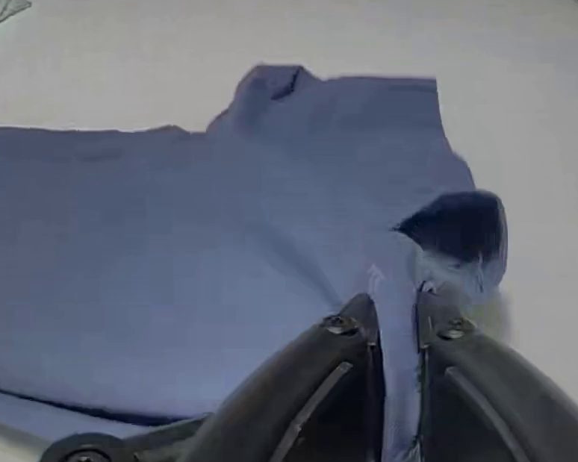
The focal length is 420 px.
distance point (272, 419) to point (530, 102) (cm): 41
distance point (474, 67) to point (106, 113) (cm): 43
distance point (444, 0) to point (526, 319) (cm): 65
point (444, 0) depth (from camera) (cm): 64
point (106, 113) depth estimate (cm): 45
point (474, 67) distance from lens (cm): 43
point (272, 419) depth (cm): 8
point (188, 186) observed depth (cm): 27
